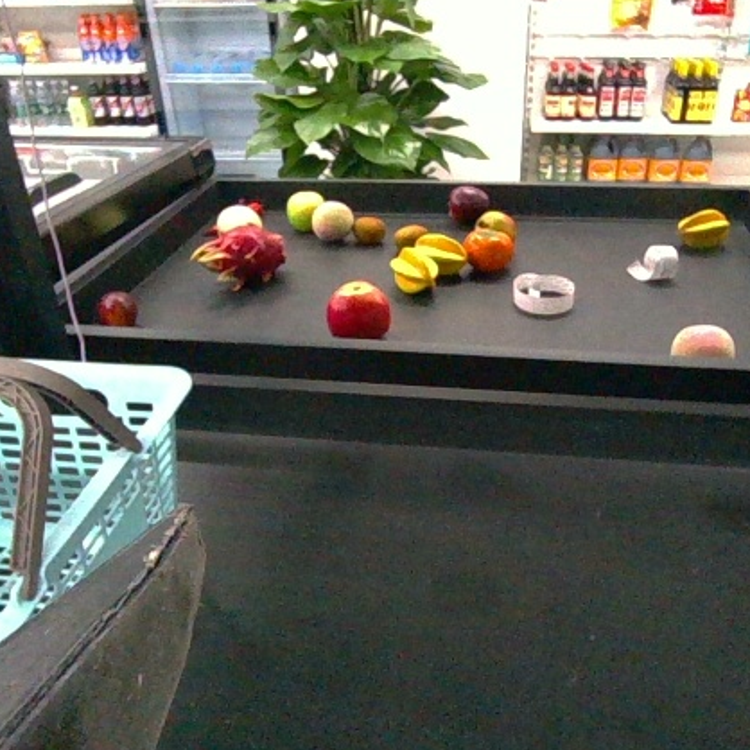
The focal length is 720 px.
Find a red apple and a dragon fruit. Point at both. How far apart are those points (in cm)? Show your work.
Red apple: pixel (359, 307), depth ≈ 103.4 cm
Dragon fruit: pixel (248, 253), depth ≈ 120.9 cm
Offset in the image plane ≈ 22.8 cm
Depth offset = 120.9 − 103.4 = 17.5 cm
Straight-line distance = √(offset in the image plane² + depth offset²) = √(22.8² + 17.5²) = 28.7 cm
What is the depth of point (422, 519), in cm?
74.0
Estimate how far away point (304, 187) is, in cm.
157.6
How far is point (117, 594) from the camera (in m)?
0.079
